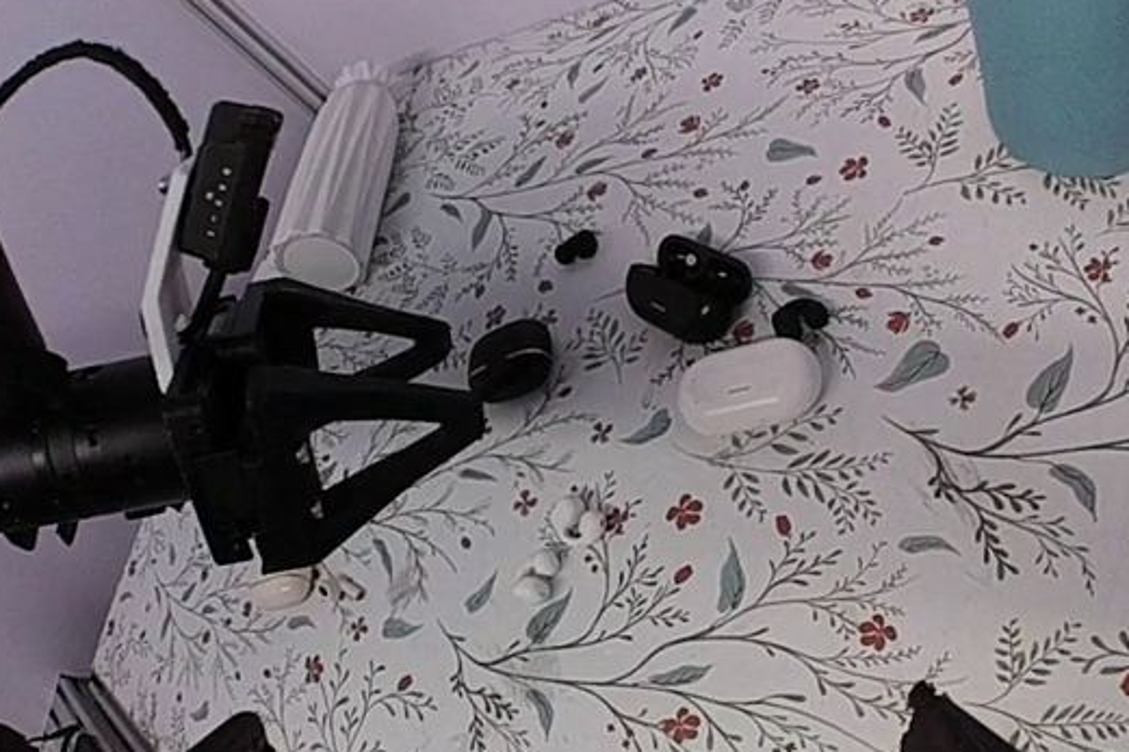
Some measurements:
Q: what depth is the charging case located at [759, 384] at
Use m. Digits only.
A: 0.311
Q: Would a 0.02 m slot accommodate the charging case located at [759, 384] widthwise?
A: no
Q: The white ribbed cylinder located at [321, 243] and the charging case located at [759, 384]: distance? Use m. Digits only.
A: 0.372
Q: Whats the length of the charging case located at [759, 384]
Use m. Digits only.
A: 0.065
